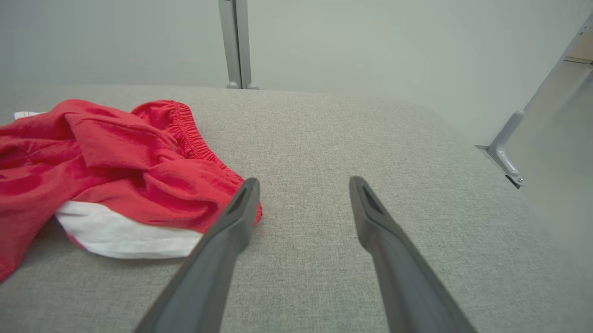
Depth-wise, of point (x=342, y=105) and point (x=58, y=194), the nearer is point (x=58, y=194).
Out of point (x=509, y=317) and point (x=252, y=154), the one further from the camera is point (x=252, y=154).
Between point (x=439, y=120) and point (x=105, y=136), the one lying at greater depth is point (x=439, y=120).
